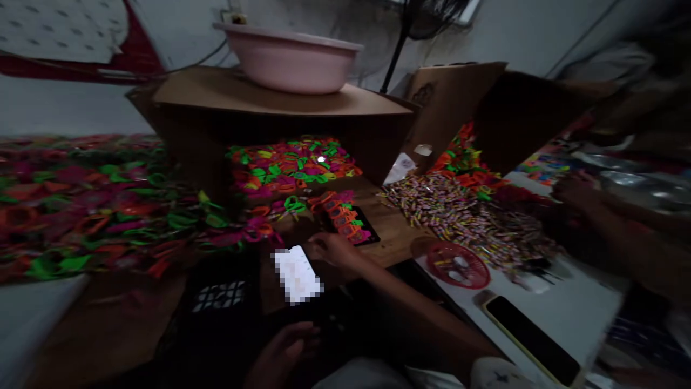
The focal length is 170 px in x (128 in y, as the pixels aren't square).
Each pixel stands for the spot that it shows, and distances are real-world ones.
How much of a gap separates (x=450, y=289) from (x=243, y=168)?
76.3 centimetres

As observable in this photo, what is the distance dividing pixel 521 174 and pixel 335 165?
1.171 metres

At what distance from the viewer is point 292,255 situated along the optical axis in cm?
39.8

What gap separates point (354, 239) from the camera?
15.08 inches

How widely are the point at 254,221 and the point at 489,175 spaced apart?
96.5 cm

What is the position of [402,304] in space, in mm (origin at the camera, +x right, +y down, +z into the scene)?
(96, 222, 261)

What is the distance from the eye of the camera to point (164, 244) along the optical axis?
36.8 cm

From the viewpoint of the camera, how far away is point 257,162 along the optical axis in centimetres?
64.2

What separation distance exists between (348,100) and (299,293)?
2.078 feet

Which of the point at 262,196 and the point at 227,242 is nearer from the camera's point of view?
the point at 227,242

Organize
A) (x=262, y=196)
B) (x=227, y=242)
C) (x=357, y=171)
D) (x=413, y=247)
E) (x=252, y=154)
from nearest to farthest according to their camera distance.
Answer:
(x=227, y=242) < (x=413, y=247) < (x=262, y=196) < (x=252, y=154) < (x=357, y=171)

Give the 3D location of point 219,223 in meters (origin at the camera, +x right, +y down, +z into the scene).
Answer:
(-0.297, 0.093, 0.419)

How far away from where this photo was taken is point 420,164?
0.773 metres

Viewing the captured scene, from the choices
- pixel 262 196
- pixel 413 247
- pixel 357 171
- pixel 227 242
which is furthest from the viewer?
pixel 357 171

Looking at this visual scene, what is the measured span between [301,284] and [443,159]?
78.7 cm

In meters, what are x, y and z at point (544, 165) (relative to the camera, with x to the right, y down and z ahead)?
(1.458, -0.279, 1.206)

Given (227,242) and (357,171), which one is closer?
(227,242)

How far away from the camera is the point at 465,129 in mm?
925

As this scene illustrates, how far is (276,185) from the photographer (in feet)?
1.977

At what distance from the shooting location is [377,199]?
2.107ft

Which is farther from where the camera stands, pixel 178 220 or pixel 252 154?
pixel 252 154

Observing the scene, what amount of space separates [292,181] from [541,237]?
895 millimetres

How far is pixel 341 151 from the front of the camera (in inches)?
32.02
